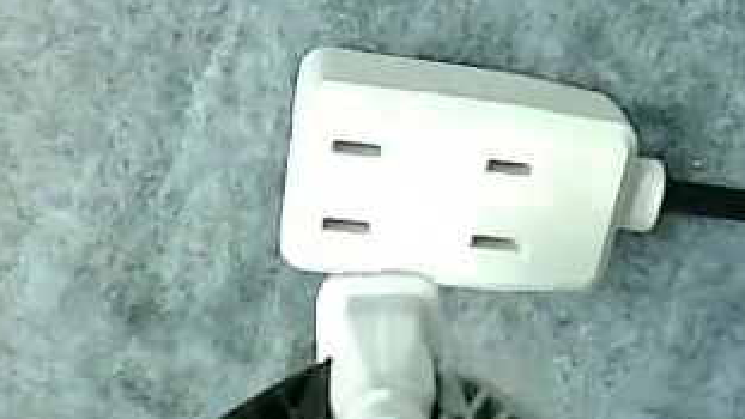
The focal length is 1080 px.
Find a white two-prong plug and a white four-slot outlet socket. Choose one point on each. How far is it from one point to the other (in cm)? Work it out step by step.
White two-prong plug: pixel (379, 353), depth ≈ 13.1 cm
White four-slot outlet socket: pixel (461, 173), depth ≈ 15.3 cm
Gap across the image ≈ 2.6 cm
Depth gap = 15.3 - 13.1 = 2.2 cm
Total distance = √(gap across the image² + depth gap²) = √(2.6² + 2.2²) = 3.4 cm
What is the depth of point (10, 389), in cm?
19.5
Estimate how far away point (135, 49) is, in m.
0.17
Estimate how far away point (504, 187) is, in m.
0.15
